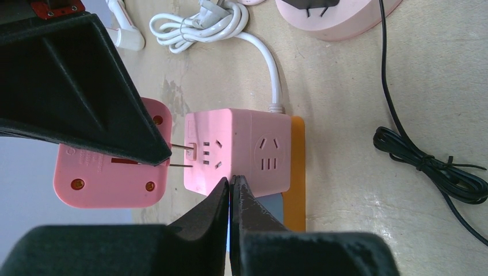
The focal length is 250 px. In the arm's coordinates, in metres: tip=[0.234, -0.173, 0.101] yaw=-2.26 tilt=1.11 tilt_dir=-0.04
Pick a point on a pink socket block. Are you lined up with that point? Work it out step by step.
Pink socket block: pixel (239, 138)
Going straight down, the gripper lands at: (268, 175)
Gap right in the image: about -0.003 m
Gap up in the image: about 0.025 m
Image right, in the arm's axes = (cos(yaw), sin(yaw)) = (cos(-2.26), sin(-2.26)) = (-0.636, -0.772)
Image up, in the arm's axes = (-sin(yaw), cos(yaw)) = (0.772, -0.636)
Move = gap right * image right + gap up * image up = -0.003 * (-0.636, -0.772) + 0.025 * (0.772, -0.636) = (0.021, -0.014) m
Target = tip + move = (0.234, -0.173) + (0.021, -0.014) = (0.255, -0.187) m
Distance to move = sqrt(0.021^2 + (-0.014)^2) = 0.025 m
Lined up (within 0.02 m)? 0.025 >= 0.02, so no
